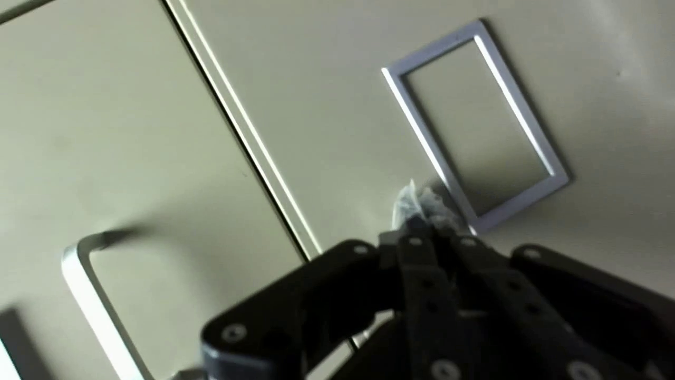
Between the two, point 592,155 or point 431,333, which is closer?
point 431,333

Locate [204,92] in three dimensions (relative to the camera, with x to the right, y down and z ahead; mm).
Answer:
(-75, -55, 216)

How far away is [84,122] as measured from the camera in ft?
0.703

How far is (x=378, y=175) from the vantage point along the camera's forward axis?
206 millimetres

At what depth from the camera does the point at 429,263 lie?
11.3 cm

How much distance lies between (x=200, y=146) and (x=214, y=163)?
0.040 feet

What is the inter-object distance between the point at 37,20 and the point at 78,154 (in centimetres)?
7.6

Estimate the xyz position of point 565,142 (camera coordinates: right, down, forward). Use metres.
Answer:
(0.120, -0.026, 0.207)

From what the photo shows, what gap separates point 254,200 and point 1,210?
137mm

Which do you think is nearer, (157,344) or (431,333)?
(431,333)

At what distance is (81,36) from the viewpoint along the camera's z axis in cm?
21.3

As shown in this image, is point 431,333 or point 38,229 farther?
point 38,229

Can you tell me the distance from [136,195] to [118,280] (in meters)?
0.048

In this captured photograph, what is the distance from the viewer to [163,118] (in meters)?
0.216

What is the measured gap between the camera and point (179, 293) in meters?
0.218

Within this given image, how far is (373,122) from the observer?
20.6 cm

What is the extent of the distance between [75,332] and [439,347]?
21.9cm

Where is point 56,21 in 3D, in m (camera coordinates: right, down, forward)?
(-0.155, -0.093, 0.212)

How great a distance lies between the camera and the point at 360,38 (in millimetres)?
206

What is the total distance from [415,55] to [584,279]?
141 millimetres

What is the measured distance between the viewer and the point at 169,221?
21.7 cm
